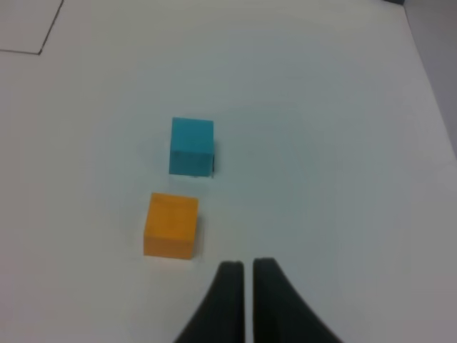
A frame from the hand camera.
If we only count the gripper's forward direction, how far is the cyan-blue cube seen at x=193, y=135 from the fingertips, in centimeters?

Around 28.8 centimeters

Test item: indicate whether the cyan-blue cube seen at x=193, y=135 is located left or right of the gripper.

Left

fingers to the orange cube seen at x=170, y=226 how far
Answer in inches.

Around 9.2 inches

